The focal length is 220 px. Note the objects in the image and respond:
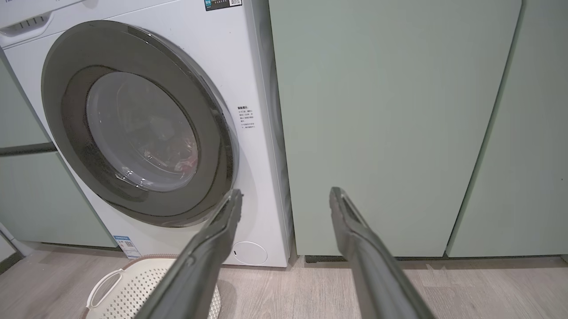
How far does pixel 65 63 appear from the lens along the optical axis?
430 millimetres

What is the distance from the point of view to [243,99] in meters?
0.438

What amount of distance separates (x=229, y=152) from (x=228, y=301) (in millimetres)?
463

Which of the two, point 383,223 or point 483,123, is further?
point 383,223

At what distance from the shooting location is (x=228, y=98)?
0.440 m

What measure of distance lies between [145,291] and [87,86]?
1.918 feet

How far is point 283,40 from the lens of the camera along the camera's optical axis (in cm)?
38.7

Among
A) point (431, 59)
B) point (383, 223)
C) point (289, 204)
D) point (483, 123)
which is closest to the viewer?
point (431, 59)

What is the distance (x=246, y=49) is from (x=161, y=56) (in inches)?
6.26

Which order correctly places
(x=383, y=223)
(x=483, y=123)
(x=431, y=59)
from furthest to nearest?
1. (x=383, y=223)
2. (x=483, y=123)
3. (x=431, y=59)

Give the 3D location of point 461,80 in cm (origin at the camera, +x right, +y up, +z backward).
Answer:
(32.8, 15.0, -38.8)

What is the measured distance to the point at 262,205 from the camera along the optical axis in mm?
565

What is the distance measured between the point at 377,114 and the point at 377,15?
0.175 meters

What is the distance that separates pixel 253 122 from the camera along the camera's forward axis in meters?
0.459

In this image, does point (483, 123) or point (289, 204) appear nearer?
point (483, 123)

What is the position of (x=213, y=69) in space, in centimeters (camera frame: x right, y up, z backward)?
(-13.7, 17.8, -41.7)

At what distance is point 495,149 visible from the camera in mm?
439

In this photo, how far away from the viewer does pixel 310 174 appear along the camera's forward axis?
51.1 centimetres

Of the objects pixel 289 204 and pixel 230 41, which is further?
pixel 289 204

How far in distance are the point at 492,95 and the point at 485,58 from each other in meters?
0.074

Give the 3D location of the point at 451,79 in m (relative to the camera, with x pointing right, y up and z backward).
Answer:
(0.309, 0.151, -0.389)

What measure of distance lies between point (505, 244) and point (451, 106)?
446 millimetres

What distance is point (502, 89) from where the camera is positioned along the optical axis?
0.387m
